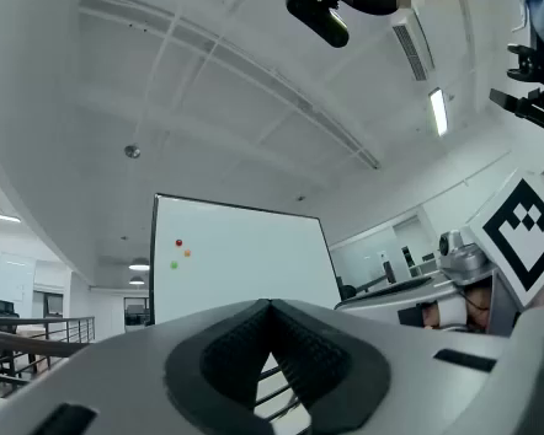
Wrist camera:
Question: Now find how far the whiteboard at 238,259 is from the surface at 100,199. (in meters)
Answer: Looks like 3.693 meters.

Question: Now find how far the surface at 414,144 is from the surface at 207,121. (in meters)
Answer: Looks like 4.358 meters.

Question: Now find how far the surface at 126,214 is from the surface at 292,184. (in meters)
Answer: Looks like 3.686 meters.

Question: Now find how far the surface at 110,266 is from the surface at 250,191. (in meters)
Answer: Looks like 4.334 meters.

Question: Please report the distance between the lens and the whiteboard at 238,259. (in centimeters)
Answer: It's 92.8 centimeters away.

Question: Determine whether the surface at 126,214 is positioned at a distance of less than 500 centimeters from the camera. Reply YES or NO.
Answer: YES.

